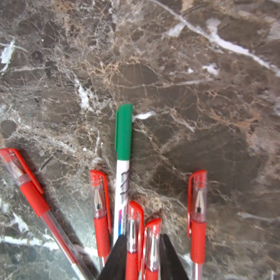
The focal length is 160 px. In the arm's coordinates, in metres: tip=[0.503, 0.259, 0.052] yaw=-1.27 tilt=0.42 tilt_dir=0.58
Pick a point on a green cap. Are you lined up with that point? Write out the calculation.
Green cap: pixel (123, 130)
Spot straight below the gripper: (145, 201)
Offset right in the picture ≈ -0.016 m
Offset up in the picture ≈ 0.055 m
Picture right, in the arm's axes = (cos(yaw), sin(yaw)) = (cos(-1.27), sin(-1.27)) = (0.296, -0.955)
Picture up, in the arm's axes = (-sin(yaw), cos(yaw)) = (0.955, 0.296)
Move = offset right × picture right + offset up × picture up = -0.016 × (0.296, -0.955) + 0.055 × (0.955, 0.296) = (0.048, 0.032) m
Goal = tip + move = (0.503, 0.259) + (0.048, 0.032) = (0.551, 0.291) m
Length of the move = √(0.048² + 0.032²) = 0.058 m
Lined up (within 0.02 m)? 0.058 ≥ 0.02, so no
